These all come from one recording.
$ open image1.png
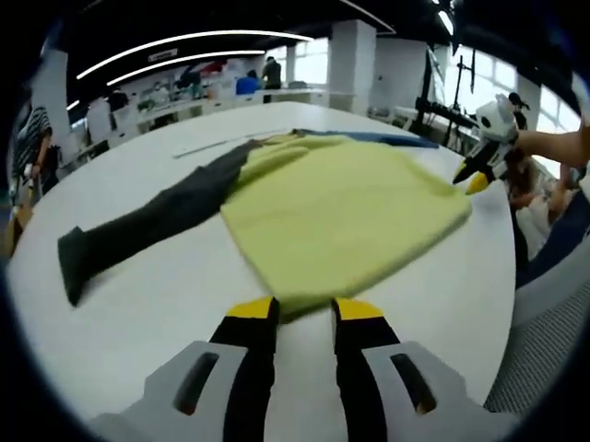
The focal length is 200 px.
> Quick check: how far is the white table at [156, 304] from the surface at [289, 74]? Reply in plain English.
Going straight from the white table at [156, 304] to the surface at [289, 74] covers 6.16 m.
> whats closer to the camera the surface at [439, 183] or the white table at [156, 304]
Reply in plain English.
From the camera's viewpoint, the closer of the surface at [439, 183] and the white table at [156, 304] is the white table at [156, 304].
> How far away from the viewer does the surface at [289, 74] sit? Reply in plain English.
The distance from the camera to the surface at [289, 74] is 4.56 m.
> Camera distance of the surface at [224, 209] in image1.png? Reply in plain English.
The estimated depth of the surface at [224, 209] in image1.png from the camera is 0.20 m.
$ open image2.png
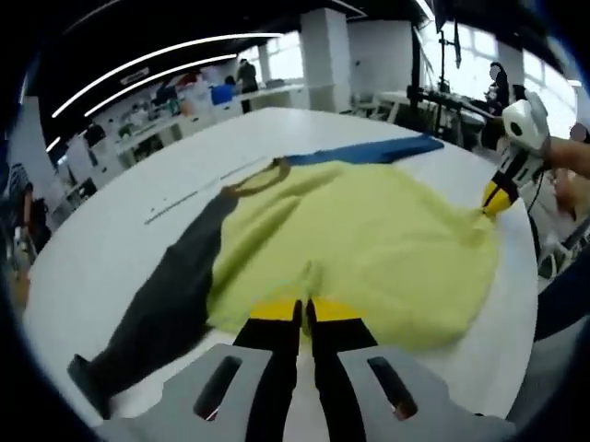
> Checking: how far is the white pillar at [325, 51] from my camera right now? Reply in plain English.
The distance from the camera to the white pillar at [325, 51] is 2.81 m.
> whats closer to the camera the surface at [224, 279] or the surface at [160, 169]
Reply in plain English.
Looking at the surface at [224, 279] and the surface at [160, 169], what sits nearer the lens is the surface at [224, 279].
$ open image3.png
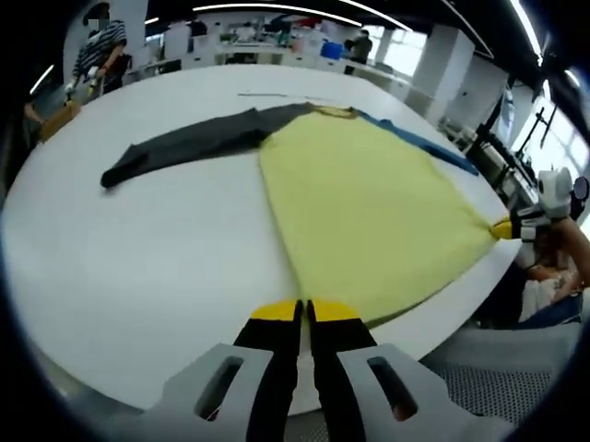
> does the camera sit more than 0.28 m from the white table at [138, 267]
no
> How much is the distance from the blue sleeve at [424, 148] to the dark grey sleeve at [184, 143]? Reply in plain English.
The segment joining the blue sleeve at [424, 148] and the dark grey sleeve at [184, 143] has a length of 0.51 m.
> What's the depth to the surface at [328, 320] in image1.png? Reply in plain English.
Relative to the camera, the surface at [328, 320] in image1.png sits at a depth of 0.12 m.
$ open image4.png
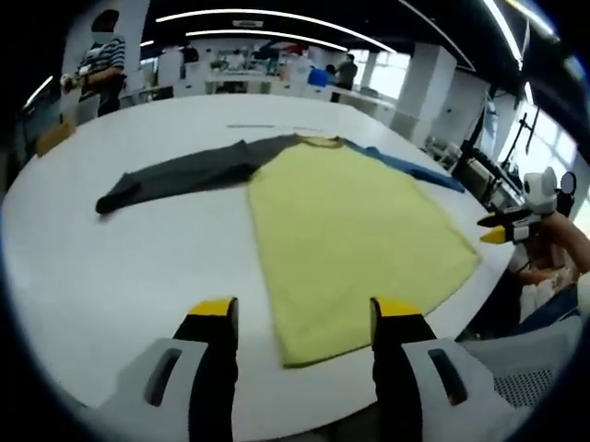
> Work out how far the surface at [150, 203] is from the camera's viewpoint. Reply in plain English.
The picture puts the surface at [150, 203] at a depth of 0.21 m.
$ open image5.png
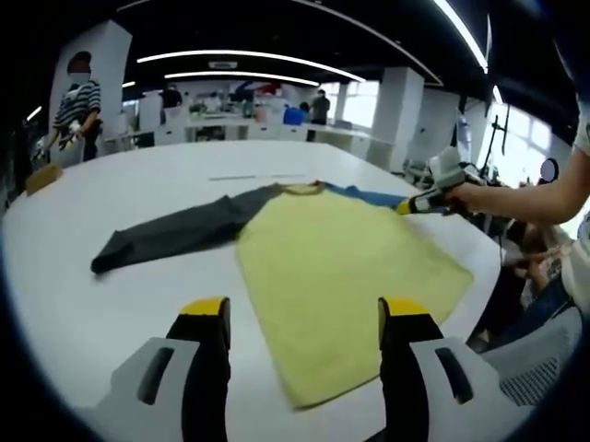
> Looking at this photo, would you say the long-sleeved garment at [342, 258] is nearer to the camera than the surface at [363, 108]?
yes
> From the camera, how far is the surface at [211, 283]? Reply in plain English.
The surface at [211, 283] sits 0.21 m from the camera.
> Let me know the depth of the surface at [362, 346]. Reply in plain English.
The estimated depth of the surface at [362, 346] from the camera is 0.16 m.
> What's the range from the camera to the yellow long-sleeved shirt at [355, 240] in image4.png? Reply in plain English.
The estimated depth of the yellow long-sleeved shirt at [355, 240] in image4.png from the camera is 0.23 m.
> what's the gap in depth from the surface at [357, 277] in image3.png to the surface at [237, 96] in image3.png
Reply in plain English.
How much farther the surface at [237, 96] in image3.png is than the surface at [357, 277] in image3.png from the camera: 0.24 m.
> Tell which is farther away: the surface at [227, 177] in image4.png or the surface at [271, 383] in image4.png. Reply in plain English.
Of the surface at [227, 177] in image4.png and the surface at [271, 383] in image4.png, the more remote from the camera is the surface at [227, 177] in image4.png.
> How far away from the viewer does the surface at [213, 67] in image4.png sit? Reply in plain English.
The distance from the camera to the surface at [213, 67] in image4.png is 3.57 m.
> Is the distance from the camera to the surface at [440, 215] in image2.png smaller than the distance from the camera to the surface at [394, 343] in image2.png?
no
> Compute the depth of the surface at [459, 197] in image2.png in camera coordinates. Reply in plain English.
The surface at [459, 197] in image2.png lies at roughly 0.26 m from the camera.
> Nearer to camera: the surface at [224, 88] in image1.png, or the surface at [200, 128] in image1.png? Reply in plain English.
Of the surface at [224, 88] in image1.png and the surface at [200, 128] in image1.png, nearest the camera position is the surface at [200, 128] in image1.png.
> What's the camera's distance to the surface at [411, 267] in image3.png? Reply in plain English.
The picture puts the surface at [411, 267] in image3.png at a depth of 0.18 m.
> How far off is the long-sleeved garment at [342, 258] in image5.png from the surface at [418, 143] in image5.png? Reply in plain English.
Going straight from the surface at [418, 143] in image5.png to the long-sleeved garment at [342, 258] in image5.png covers 4.92 m.
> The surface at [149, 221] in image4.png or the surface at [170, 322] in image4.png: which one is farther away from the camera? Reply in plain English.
In terms of distance to the camera, between the surface at [149, 221] in image4.png and the surface at [170, 322] in image4.png the larger belongs to the surface at [149, 221] in image4.png.
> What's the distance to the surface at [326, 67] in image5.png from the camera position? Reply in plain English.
The surface at [326, 67] in image5.png sits 4.18 m from the camera.
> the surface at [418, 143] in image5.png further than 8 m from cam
no
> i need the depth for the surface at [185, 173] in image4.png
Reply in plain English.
Relative to the camera, the surface at [185, 173] in image4.png sits at a depth of 0.27 m.
